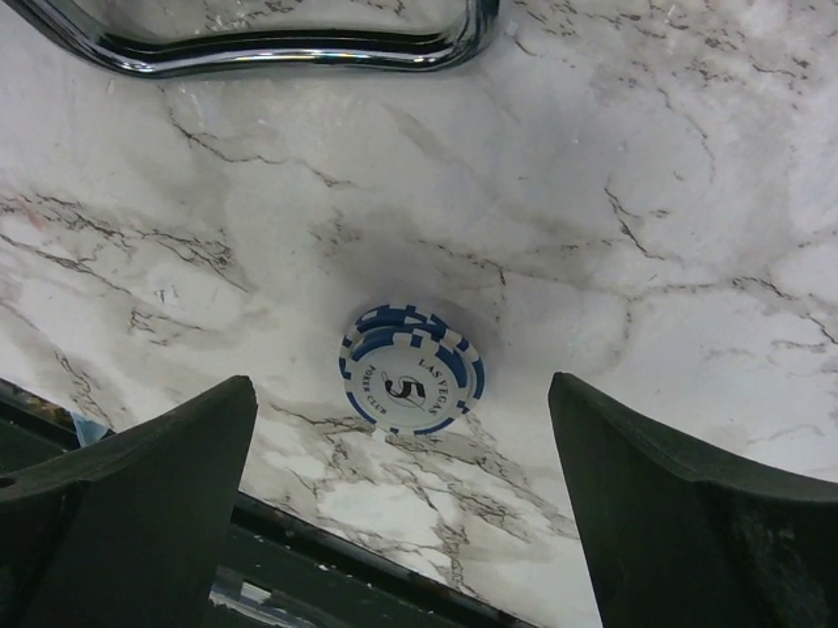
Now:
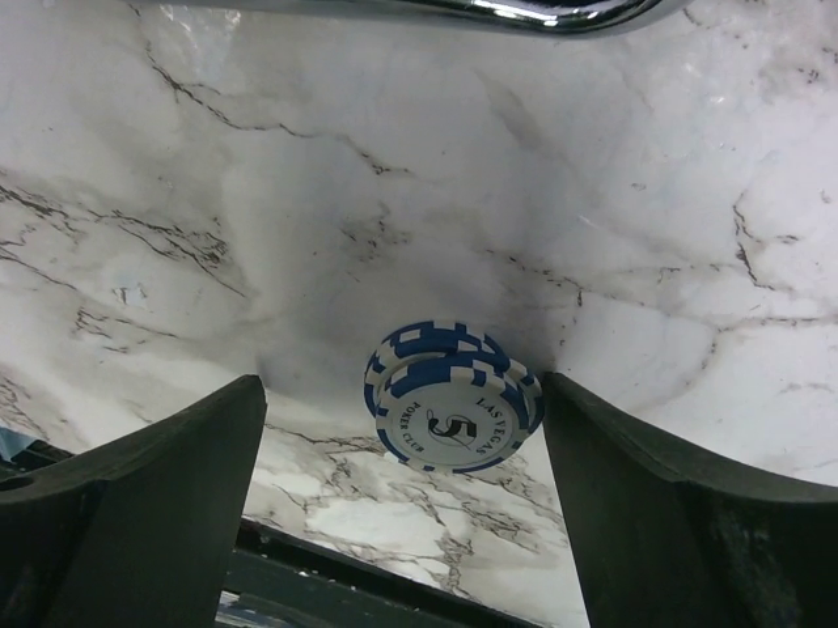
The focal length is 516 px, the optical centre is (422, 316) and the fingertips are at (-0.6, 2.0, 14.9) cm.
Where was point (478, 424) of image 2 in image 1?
[425, 384]
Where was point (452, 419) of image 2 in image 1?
[403, 380]
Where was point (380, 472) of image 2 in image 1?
[371, 453]
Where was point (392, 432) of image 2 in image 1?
[358, 395]
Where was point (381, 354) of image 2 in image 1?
[349, 332]
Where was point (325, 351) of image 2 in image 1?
[311, 336]
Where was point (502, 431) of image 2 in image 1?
[445, 390]
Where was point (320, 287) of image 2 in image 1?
[300, 280]
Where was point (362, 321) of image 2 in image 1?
[335, 307]
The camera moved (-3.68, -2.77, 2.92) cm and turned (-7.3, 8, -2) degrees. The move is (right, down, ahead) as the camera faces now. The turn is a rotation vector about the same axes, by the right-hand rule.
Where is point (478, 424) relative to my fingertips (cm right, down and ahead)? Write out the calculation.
Same point in image 1: (425, 384)
Lens distortion: small
Corrected for the turn = (425, 384) rotated by (7.3, -8, 2) degrees = (352, 317)
Shift in x = 352 - 478 = -126 px
Pixels from centre = 352 - 422 = -70 px
Depth = (focal length * move right - pixels from centre * move ahead) / shift = (516 * (-3.68) - (-70) * 2.92) / (-126) = (-1898.88 - (-204.4)) / (-126) = -1694.48 / (-126) = 13.4 cm
Right of the camera = (x - centre x) * depth / focal length = (478 - 422) * 13.4 / 516 = 1.5 cm
Down from the camera = (y - centre y) * depth / focal length = (424 - 316) * 13.4 / 516 = 2.8 cm
From the fingertips = (right, down, depth) - fingertips = (1.5, 2.8, 13.4) - (-0.6, 2.0, 14.9) = (2.1, 0.8, -1.5) cm
Is that point where the fingertips would close? maybe
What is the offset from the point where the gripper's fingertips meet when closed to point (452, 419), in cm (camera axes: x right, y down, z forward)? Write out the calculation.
Same point in image 1: (403, 380)
Lens distortion: small
Corrected for the turn = (403, 380) rotated by (7.3, -8, 2) degrees = (329, 312)
Shift in x = 329 - 452 = -123 px
Pixels from centre = 329 - 422 = -93 px
Depth = (focal length * move right - pixels from centre * move ahead) / shift = (516 * (-3.68) - (-93) * 2.92) / (-123) = (-1898.88 - (-271.56)) / (-123) = -1627.32 / (-123) = 13.2 cm
Right of the camera = (x - centre x) * depth / focal length = (452 - 422) * 13.2 / 516 = 0.8 cm
Down from the camera = (y - centre y) * depth / focal length = (419 - 316) * 13.2 / 516 = 2.6 cm
From the fingertips = (right, down, depth) - fingertips = (0.8, 2.6, 13.2) - (-0.6, 2.0, 14.9) = (1.4, 0.6, -1.7) cm
Is that point where the fingertips would close? yes
